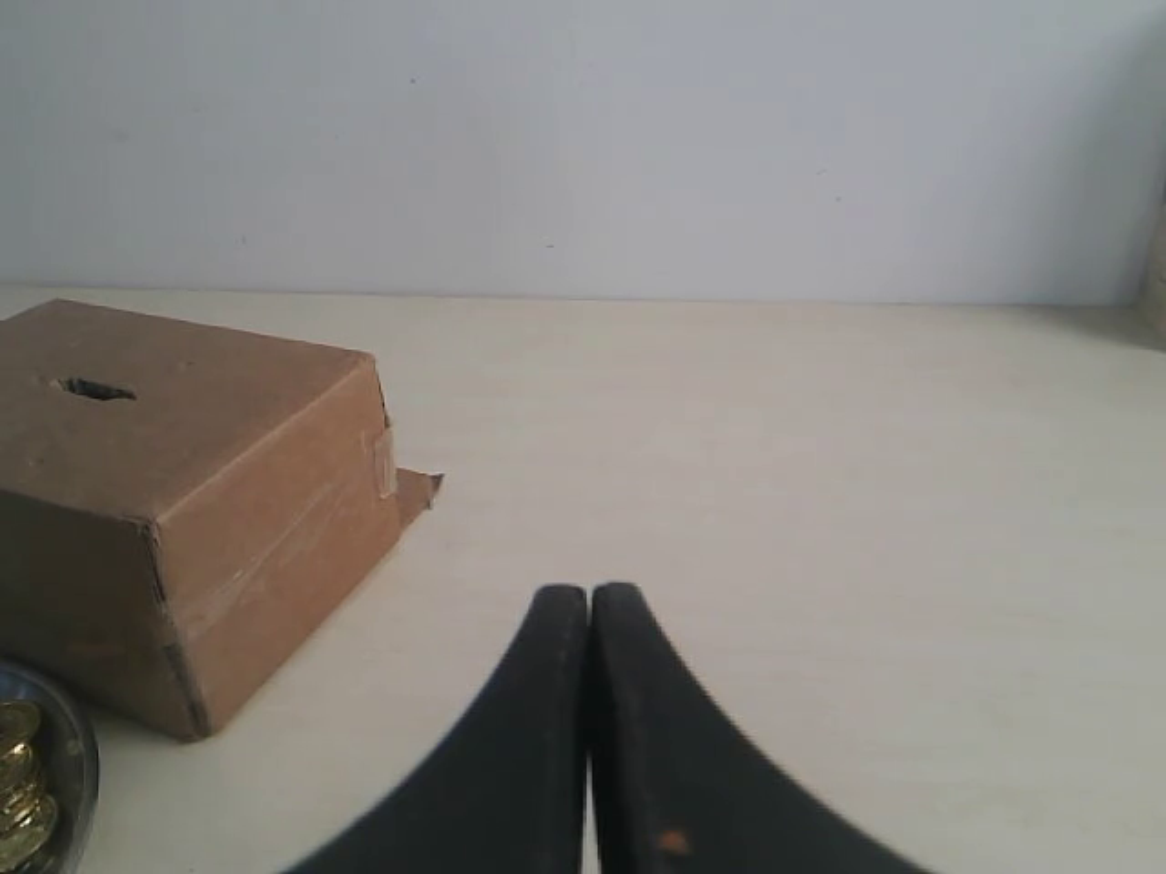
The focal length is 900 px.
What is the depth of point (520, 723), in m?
0.081
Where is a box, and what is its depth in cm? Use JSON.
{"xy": [184, 494], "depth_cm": 30.6}
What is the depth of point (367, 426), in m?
0.393
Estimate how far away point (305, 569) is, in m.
0.374
